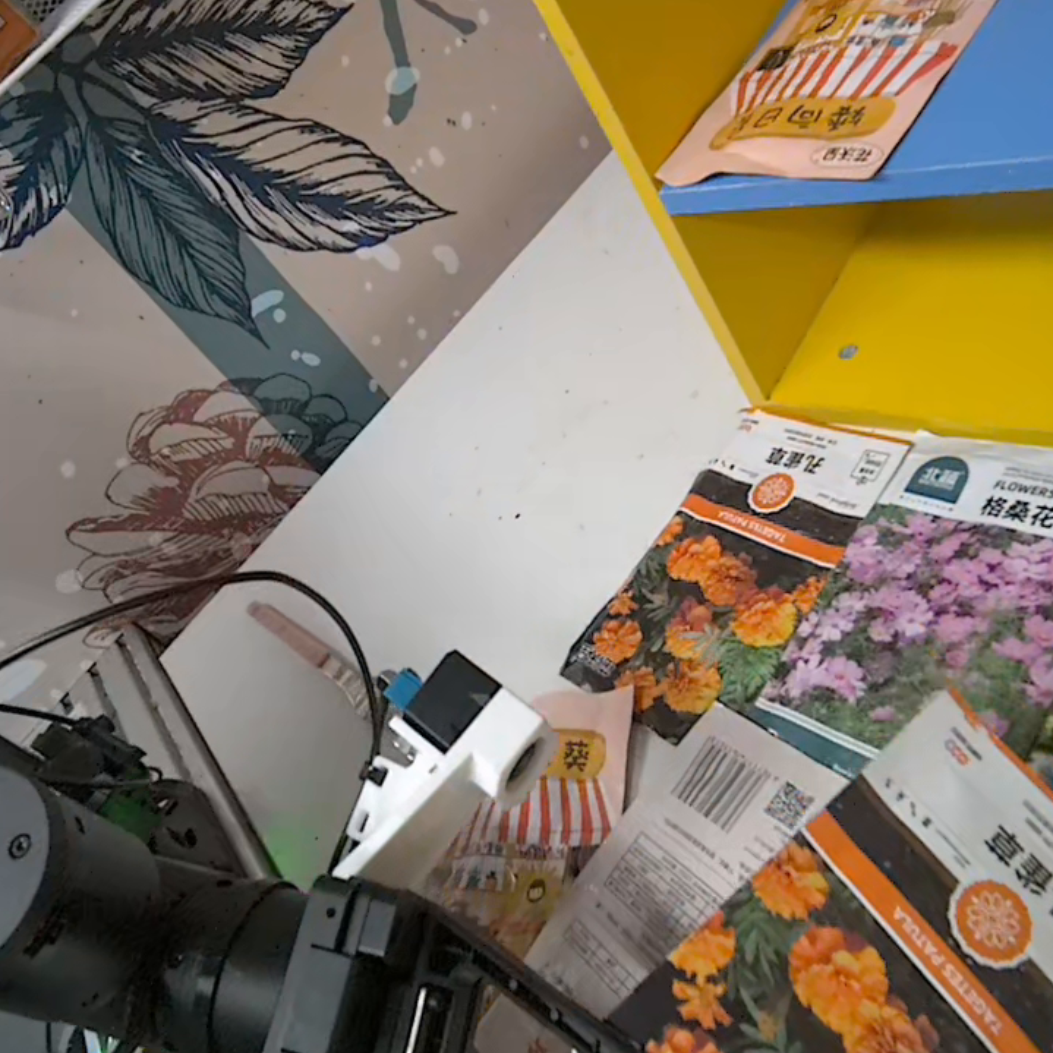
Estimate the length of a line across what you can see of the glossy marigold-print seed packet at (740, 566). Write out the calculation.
Real span ≈ 16.8 cm
Opposite edges: (635, 710), (841, 431)
Apparent span = √((841 - 635)² + (710 - 431)²) = 347 px
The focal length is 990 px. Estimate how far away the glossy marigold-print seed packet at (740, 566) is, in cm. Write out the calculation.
Depth = focal length · real span / apparent span = 990 · 16.8 / 347 = 47.9 cm
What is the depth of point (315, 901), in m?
0.295
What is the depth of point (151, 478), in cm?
77.0
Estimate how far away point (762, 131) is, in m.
0.416
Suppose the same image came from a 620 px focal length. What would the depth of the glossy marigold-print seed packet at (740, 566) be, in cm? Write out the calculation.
Depth = focal length · real span / apparent span = 620 · 16.8 / 347 = 30.0 cm
